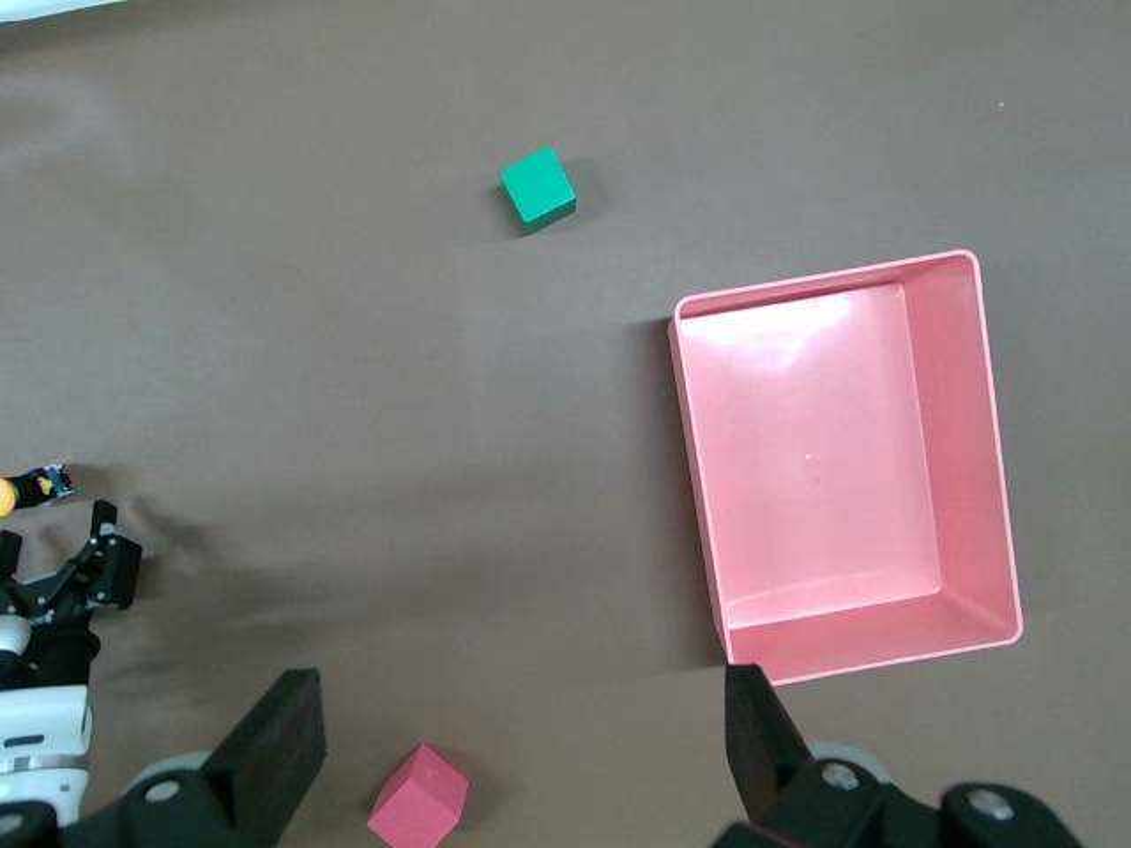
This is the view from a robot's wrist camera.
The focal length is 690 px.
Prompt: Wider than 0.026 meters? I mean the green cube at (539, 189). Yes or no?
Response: Yes.

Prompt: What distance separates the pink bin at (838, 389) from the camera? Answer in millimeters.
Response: Around 628 millimeters.

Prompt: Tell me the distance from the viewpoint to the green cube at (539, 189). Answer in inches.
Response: Around 22.4 inches.

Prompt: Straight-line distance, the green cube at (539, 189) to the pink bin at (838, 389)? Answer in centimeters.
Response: Around 32.3 centimeters.

